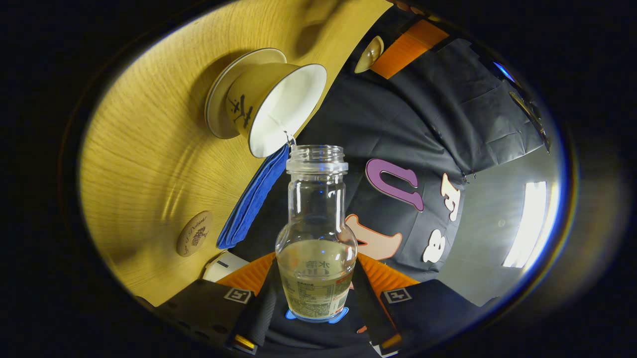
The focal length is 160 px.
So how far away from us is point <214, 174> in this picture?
16.9 centimetres
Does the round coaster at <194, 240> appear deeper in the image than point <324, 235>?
Yes
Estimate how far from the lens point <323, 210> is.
9.8 centimetres
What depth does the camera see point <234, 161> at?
20.9 centimetres
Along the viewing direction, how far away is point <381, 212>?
66.9 centimetres
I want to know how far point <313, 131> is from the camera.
72.1 centimetres
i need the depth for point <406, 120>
77.1 centimetres
